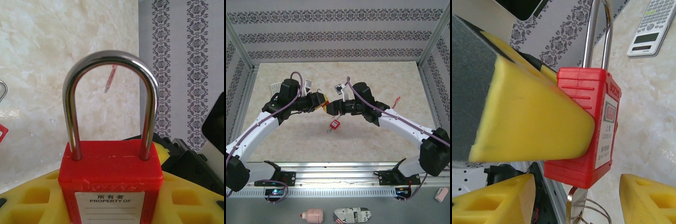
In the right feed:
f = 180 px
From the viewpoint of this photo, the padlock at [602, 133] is 7.3 centimetres away.
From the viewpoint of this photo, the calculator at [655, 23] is 41.1 centimetres away.
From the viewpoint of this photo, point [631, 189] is 7.4 centimetres away.
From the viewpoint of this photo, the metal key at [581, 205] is 8.9 centimetres away.
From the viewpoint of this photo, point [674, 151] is 27.8 centimetres away.
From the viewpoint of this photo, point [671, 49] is 36.4 centimetres away.
